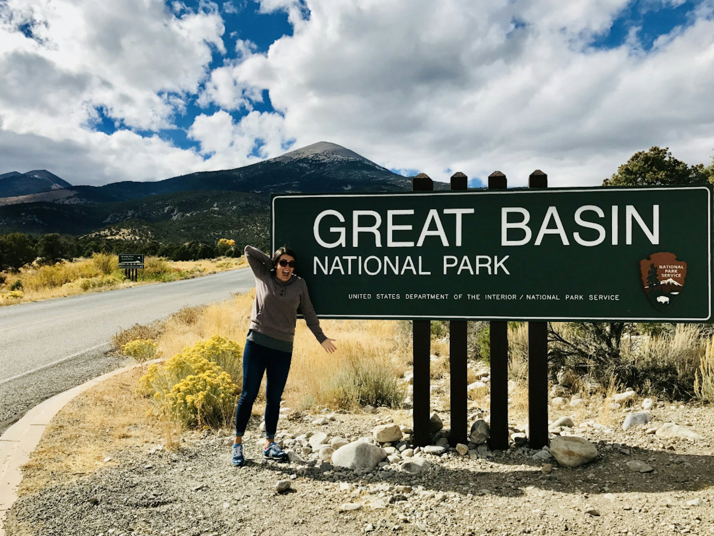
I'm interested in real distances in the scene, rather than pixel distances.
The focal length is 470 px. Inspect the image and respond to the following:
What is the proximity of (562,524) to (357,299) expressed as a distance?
7.92ft

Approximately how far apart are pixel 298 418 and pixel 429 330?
6.26 feet

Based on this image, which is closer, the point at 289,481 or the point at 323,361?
the point at 289,481

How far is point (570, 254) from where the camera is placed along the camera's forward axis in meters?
4.20

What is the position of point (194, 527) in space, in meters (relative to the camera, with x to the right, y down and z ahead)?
(-1.05, 1.68, 3.07)

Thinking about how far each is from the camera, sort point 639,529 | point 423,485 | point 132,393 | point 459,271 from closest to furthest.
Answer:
1. point 639,529
2. point 423,485
3. point 459,271
4. point 132,393

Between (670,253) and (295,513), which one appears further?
(670,253)

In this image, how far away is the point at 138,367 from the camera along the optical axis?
7291 millimetres

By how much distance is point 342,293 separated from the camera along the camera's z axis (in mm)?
4556

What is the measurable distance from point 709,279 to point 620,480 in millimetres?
1861

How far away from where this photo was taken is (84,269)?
27.5m

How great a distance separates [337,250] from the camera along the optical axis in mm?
4584

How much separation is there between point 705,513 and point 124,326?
12267 mm

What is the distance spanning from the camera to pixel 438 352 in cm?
828

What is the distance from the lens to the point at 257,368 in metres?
4.05

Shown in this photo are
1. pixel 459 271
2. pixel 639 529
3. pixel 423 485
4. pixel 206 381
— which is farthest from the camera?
pixel 206 381

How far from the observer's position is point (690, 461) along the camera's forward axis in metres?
3.77

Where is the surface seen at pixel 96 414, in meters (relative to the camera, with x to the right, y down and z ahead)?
(-2.93, 1.64, 5.36)

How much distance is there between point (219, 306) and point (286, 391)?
830 cm

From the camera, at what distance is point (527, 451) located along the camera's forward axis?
4.22 meters

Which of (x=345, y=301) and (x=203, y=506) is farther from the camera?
(x=345, y=301)

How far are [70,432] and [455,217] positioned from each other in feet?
14.4

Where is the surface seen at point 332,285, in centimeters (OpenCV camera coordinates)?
(-24, 17, 458)
